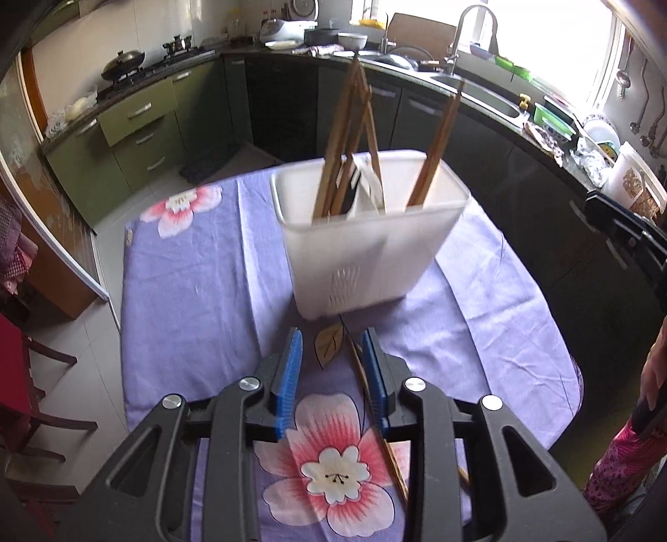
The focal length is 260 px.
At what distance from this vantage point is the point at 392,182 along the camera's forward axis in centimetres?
21.0

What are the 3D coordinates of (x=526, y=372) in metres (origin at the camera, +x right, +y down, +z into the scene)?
(0.261, 0.132, 0.251)

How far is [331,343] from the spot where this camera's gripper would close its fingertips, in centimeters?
14.4

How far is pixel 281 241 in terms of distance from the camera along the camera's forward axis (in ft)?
1.115

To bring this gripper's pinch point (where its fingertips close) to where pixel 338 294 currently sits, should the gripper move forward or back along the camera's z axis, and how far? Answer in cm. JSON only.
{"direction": "forward", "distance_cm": 10.9}

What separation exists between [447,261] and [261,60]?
137.5 cm

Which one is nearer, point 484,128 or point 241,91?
point 484,128

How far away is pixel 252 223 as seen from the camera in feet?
1.164

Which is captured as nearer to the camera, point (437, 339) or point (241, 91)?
point (437, 339)

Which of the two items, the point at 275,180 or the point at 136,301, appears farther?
the point at 136,301

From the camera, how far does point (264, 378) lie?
0.293ft

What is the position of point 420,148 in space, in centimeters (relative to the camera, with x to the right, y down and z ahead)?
(31.7, -44.6, 79.7)

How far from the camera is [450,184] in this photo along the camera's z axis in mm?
189

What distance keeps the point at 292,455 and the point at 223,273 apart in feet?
0.759

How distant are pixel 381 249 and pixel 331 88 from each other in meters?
1.011

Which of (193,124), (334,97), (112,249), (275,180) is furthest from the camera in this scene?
(193,124)

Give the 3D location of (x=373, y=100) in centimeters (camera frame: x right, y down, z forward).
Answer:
(15.5, -64.2, 78.4)

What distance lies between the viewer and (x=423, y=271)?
0.832 ft

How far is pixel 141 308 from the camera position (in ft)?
0.898

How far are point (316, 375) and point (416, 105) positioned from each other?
0.839 m

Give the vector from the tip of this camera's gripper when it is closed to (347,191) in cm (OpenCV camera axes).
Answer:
(1.3, -10.1, 6.7)

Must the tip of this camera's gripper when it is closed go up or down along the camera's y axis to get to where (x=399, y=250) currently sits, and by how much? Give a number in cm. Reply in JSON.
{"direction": "up", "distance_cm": 5.3}

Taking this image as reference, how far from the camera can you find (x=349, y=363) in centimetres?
26.0

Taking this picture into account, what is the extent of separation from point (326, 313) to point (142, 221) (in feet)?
1.197

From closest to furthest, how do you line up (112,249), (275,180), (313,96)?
(275,180)
(313,96)
(112,249)

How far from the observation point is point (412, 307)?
297 millimetres

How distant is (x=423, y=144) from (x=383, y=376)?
0.902 meters
